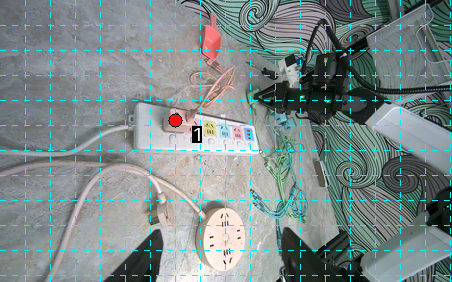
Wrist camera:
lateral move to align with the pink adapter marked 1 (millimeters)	left: 73
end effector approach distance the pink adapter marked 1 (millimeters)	182
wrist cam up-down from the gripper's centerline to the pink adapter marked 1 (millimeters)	up: 7
